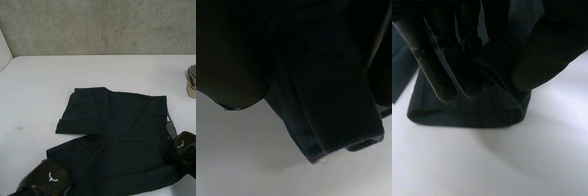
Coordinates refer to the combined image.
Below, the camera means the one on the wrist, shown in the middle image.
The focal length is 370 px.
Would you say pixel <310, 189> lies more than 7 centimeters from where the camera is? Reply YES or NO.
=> YES
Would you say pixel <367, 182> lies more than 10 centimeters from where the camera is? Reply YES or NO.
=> YES
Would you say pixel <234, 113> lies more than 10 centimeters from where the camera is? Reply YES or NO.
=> YES
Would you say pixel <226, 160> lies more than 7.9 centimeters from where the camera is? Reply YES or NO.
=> YES
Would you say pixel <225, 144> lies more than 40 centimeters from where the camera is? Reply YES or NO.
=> NO
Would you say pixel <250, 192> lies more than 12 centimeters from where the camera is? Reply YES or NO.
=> YES
